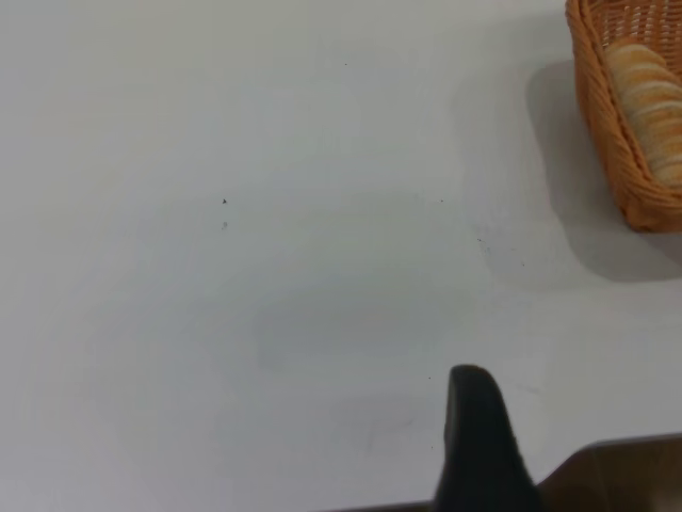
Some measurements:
d_depth(point (472, 20), the bread located at (647, 90)): 131 mm
deeper object, point (248, 346) vs point (515, 178): point (515, 178)
closest between point (347, 116) and point (221, 382): point (221, 382)
true distance the bread located at (647, 90) to the basket located at (609, 117): 62 mm
